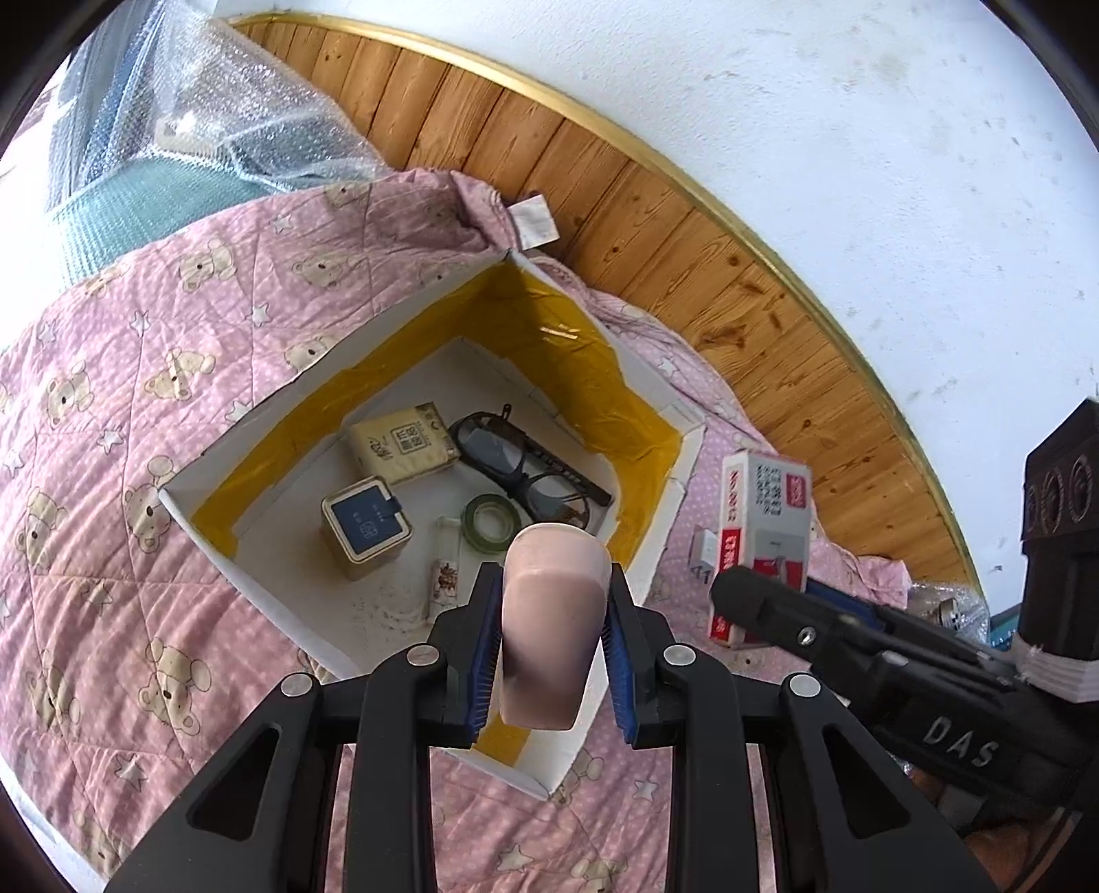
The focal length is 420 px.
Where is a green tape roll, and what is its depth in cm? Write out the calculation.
Location: (479, 538)
Endpoints: (473, 547), (506, 498)
Span in pixels = sqrt((506 - 473)^2 + (547 - 498)^2) = 59 px
True span: about 4.9 cm
Distance from the camera = focal length * true span / span in pixels = 420 * 4.9 / 59 = 34.9 cm
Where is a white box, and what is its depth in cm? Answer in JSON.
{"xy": [764, 519], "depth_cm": 13.5}
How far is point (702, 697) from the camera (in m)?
0.065
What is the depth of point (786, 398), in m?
0.504
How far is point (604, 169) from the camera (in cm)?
39.9
